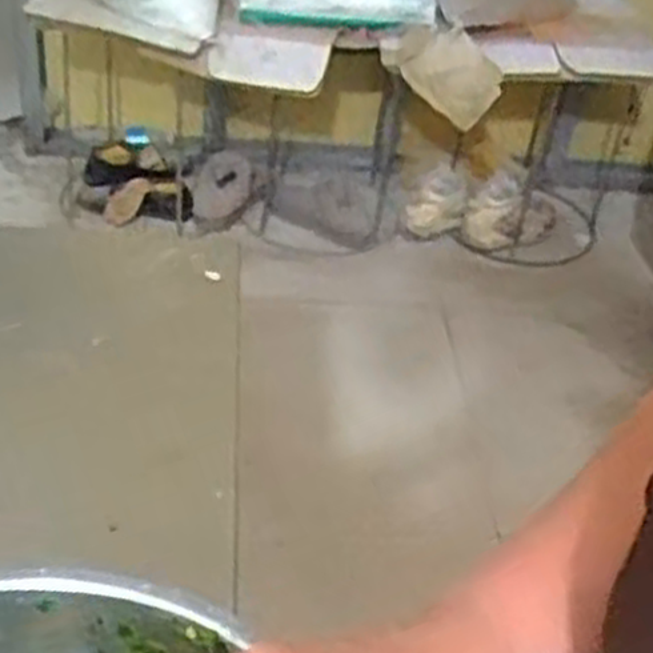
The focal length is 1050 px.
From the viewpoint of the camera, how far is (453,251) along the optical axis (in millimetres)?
2137

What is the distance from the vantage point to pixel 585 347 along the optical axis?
1924 millimetres

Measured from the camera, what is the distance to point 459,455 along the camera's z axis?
1741 mm

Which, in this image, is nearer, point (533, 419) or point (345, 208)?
point (533, 419)

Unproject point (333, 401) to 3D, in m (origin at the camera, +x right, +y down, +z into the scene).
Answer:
(0.013, 0.131, 1.789)

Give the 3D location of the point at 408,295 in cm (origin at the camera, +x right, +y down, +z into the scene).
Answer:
(15.8, -5.6, 204.7)

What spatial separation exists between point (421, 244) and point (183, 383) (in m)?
1.500

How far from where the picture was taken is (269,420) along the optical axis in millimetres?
1709

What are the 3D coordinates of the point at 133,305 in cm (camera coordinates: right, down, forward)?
(-12.8, -1.2, 70.6)

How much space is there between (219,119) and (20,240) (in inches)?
63.30

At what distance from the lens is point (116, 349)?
2.197 feet

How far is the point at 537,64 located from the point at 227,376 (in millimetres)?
1369

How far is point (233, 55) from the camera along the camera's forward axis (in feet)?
6.000

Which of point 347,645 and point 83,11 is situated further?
point 83,11

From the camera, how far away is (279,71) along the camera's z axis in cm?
185.5

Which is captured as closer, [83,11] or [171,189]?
[83,11]

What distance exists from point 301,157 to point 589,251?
64.2 cm

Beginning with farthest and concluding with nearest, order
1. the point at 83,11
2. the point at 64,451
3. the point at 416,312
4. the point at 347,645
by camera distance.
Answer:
the point at 416,312, the point at 83,11, the point at 64,451, the point at 347,645

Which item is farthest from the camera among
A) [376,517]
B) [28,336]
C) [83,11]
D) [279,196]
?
[279,196]

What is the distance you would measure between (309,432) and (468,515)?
292 mm

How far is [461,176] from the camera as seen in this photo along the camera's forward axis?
217.6cm

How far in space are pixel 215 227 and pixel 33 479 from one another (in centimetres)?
157.2

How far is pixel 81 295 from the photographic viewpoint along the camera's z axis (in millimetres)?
705
